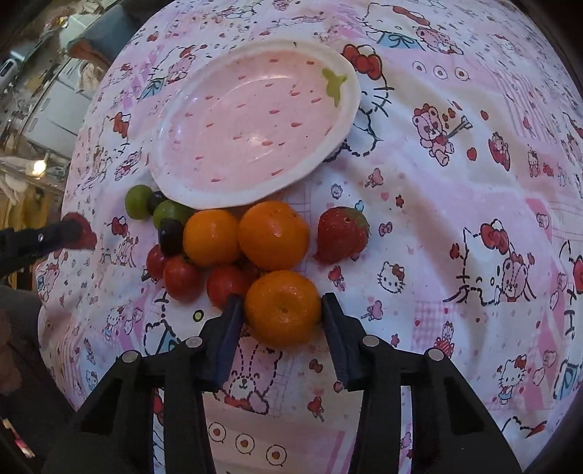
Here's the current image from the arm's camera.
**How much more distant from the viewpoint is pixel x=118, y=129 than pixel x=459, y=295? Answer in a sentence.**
The gap is 0.136 metres.

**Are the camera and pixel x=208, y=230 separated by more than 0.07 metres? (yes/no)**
yes

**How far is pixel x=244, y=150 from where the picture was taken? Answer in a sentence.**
It's 0.179 metres away.

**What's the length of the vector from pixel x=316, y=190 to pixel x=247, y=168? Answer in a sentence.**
That's roughly 0.061 metres.

